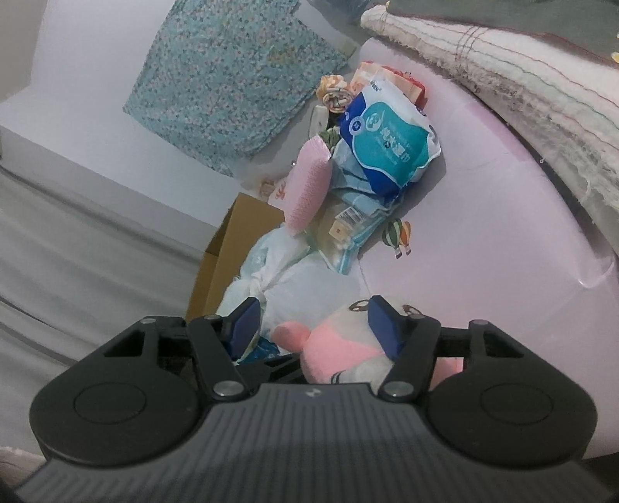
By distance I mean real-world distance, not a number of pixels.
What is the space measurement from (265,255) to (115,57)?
2.118 metres

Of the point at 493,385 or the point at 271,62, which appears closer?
the point at 493,385

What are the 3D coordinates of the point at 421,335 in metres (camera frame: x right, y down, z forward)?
(0.033, 0.026, 0.083)

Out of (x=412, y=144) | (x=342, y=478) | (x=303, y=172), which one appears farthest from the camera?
(x=303, y=172)

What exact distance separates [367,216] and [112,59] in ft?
7.251

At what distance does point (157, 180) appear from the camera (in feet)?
5.946

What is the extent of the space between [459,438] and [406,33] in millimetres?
420

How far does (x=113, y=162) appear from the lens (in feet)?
5.413

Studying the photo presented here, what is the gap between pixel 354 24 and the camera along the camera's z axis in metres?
1.114

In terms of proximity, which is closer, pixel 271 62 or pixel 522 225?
pixel 522 225

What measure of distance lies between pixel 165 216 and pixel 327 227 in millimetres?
1899

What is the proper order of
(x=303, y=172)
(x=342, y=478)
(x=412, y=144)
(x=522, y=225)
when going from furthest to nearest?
(x=303, y=172)
(x=412, y=144)
(x=522, y=225)
(x=342, y=478)

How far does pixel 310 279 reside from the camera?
30.3 cm

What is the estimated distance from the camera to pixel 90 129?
1.534 metres

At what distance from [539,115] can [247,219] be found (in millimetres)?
577

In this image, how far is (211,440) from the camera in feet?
0.143

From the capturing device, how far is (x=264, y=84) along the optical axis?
1.514 meters

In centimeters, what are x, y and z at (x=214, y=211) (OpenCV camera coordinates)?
(-72.3, -29.9, 201.0)

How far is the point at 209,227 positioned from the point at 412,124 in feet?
6.463

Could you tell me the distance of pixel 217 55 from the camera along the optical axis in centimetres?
138.2

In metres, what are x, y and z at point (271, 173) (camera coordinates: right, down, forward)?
(-0.281, -0.518, 1.856)

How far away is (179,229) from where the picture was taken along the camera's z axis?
6.346 ft

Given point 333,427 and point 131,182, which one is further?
point 131,182
